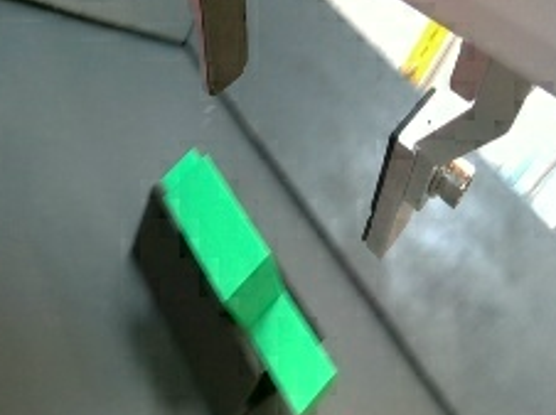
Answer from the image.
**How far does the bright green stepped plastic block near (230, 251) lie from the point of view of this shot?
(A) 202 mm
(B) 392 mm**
(A)

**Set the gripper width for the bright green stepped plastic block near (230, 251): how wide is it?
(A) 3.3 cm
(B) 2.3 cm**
(A)

